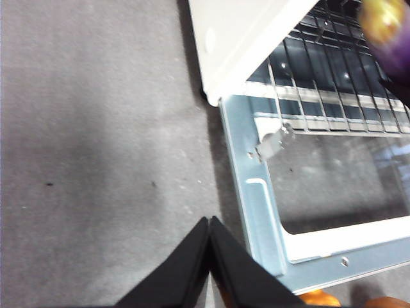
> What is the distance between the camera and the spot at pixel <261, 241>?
~21 centimeters
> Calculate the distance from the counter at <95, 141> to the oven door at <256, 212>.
~14 centimeters
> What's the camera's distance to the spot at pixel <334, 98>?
~34 centimeters
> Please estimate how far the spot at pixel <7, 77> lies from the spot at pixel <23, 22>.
~6 centimeters
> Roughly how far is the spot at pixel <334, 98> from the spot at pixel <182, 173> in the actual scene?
~21 centimeters
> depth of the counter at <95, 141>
~24 centimeters
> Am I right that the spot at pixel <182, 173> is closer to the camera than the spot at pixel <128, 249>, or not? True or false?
False
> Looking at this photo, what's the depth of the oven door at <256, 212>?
~22 centimeters
